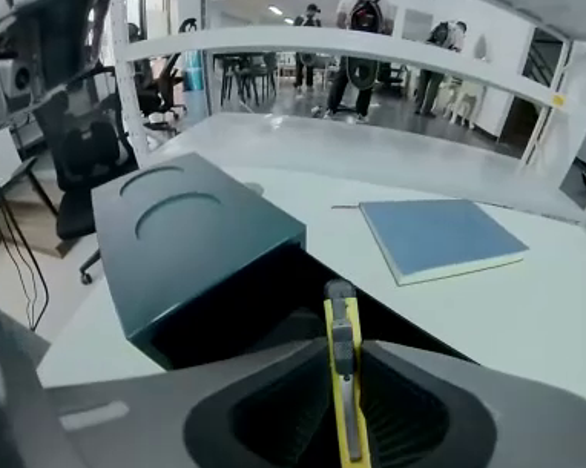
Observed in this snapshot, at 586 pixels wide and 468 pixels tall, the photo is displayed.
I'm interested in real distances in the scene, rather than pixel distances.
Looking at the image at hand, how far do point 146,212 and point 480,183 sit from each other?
100.4 centimetres

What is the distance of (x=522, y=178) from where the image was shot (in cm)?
76.8

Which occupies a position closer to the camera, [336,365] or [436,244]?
[336,365]

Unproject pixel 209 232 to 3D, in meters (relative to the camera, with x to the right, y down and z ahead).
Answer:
(-0.067, -0.001, 0.187)

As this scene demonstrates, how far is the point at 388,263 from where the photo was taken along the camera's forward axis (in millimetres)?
236

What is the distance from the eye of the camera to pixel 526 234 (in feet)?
0.855

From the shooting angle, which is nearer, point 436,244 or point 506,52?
point 436,244

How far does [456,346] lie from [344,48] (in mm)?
626

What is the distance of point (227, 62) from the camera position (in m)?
2.930

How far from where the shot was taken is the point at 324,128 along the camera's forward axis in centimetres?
99.6

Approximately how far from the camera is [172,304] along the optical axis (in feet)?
0.449

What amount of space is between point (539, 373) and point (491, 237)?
18.1 cm

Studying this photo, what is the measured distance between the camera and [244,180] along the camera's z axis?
1.272ft

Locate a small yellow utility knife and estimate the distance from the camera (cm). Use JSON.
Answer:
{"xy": [345, 396], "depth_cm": 9.7}

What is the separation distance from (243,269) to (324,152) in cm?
72.5

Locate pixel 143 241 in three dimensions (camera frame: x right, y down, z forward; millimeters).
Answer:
(-122, 7, 180)

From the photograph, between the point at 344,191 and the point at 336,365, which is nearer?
the point at 336,365

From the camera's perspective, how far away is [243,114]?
1127 millimetres
